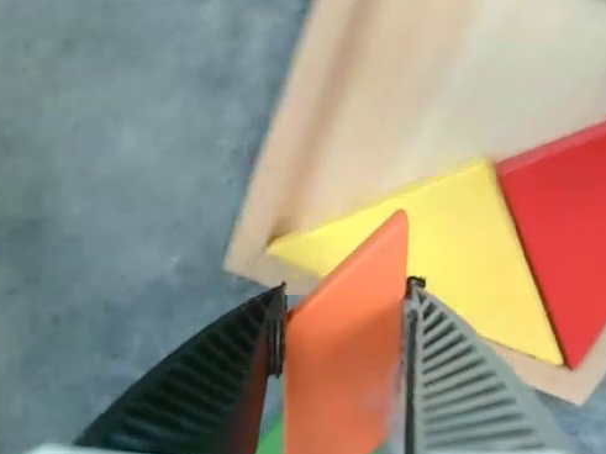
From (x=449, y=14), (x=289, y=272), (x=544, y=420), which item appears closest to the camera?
(x=544, y=420)

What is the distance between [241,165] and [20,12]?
0.079 m

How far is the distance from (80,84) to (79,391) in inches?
4.50

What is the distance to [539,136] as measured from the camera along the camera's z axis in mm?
152

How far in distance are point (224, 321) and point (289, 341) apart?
0.018 m

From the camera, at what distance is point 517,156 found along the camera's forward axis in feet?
0.501

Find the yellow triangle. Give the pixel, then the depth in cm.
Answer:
(454, 254), 16.0 cm

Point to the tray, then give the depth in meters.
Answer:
(417, 57), 0.150 meters

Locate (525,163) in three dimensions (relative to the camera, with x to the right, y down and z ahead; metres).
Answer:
(0.059, -0.017, 0.148)

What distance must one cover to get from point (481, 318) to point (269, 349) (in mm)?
79

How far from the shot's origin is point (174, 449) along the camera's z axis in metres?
0.082

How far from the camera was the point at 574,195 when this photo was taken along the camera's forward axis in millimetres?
148

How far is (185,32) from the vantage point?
16.1 centimetres

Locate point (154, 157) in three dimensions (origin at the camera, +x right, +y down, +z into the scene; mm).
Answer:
(-46, -22, 175)

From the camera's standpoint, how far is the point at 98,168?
0.180 metres

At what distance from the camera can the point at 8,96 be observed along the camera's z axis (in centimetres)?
17.7

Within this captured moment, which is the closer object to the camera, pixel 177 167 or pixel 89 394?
pixel 177 167

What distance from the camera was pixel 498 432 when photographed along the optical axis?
0.080 metres
